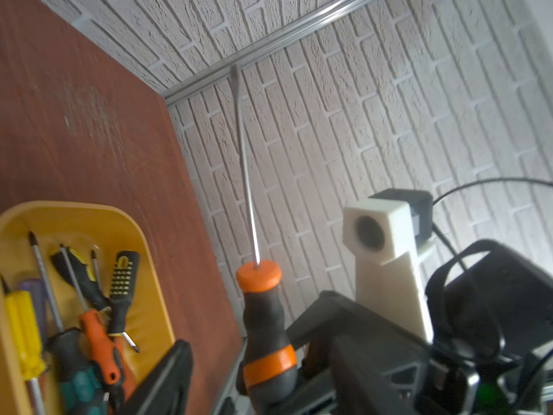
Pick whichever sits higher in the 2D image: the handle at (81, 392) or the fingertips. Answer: the fingertips
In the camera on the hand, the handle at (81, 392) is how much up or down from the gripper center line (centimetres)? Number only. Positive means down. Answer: +15.7
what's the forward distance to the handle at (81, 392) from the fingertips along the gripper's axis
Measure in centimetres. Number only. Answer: 6.5
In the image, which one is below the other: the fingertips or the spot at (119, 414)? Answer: the spot at (119, 414)
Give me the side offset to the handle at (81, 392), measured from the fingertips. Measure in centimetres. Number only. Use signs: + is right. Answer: -17.7
